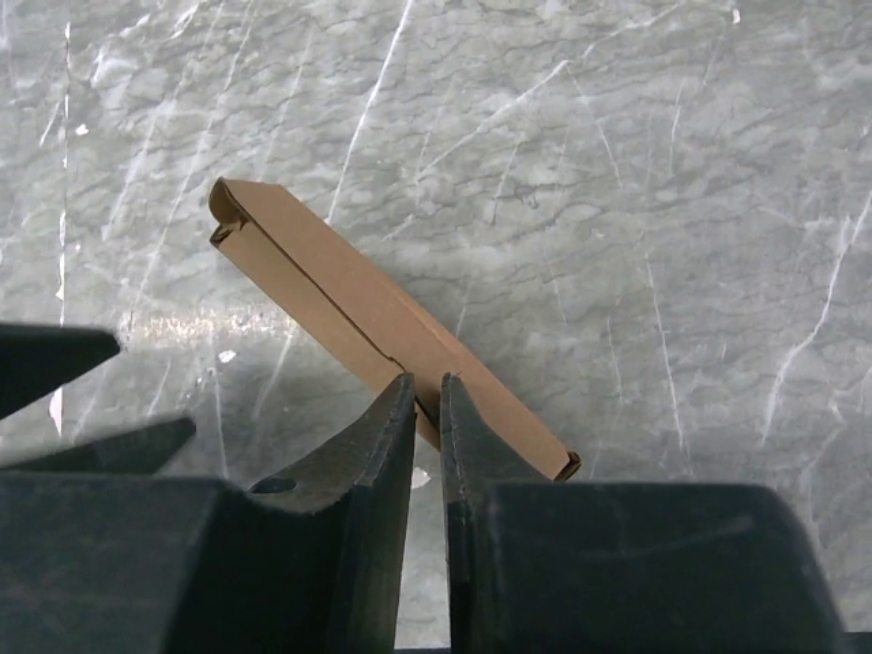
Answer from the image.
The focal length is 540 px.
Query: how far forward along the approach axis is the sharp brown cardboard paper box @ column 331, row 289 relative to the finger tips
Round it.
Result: Counting only the direction the gripper points, the sharp brown cardboard paper box @ column 331, row 289 is ahead of the jaw tips by 1 in.
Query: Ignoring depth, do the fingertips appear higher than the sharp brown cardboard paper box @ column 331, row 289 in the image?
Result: No.
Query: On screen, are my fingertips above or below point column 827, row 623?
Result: The fingertips appear above point column 827, row 623 in the photo.
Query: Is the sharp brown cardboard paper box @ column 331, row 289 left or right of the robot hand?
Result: Compared with the jaws, the sharp brown cardboard paper box @ column 331, row 289 is off to the left.
